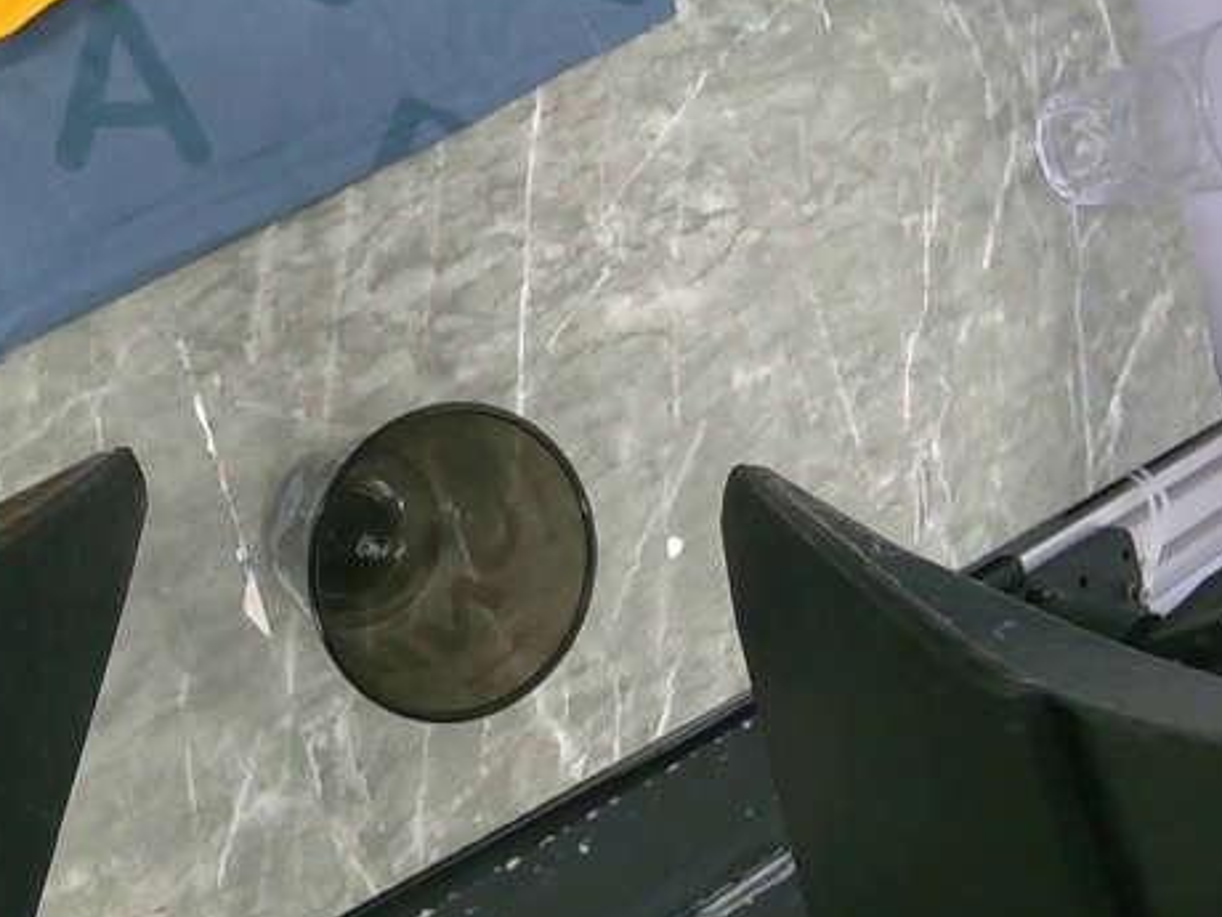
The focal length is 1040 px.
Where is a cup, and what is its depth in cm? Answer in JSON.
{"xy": [1191, 120], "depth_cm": 50.2}
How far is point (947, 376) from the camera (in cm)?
52.1
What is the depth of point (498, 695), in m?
0.294
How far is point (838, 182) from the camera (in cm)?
49.4
